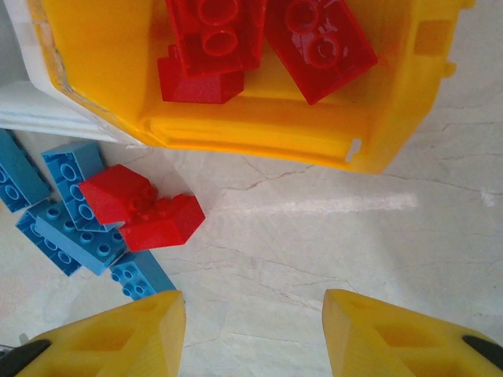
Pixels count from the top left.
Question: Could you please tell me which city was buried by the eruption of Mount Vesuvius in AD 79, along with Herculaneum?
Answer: Pompeii

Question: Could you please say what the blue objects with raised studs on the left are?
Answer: They appear to be toy building bricks.

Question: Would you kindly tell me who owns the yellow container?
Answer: I'm afraid I can't tell who owns it from the photo.

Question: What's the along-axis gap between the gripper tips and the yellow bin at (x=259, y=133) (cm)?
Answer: 6.0

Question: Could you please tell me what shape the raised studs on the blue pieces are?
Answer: Round, like short cylinders

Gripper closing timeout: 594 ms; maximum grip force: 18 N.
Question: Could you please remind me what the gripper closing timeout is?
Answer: 594 ms

